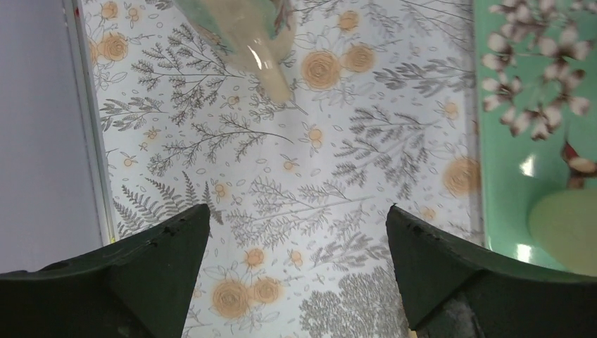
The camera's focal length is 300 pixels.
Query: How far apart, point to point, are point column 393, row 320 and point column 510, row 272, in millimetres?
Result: 298 mm.
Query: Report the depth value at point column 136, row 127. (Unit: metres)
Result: 0.327 m.
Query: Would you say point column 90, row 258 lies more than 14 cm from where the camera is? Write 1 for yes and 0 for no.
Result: 0
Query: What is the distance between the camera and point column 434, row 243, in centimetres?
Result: 9.4 cm.
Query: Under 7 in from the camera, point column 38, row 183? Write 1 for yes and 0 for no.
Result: 0
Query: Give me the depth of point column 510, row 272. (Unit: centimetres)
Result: 6.6 cm.
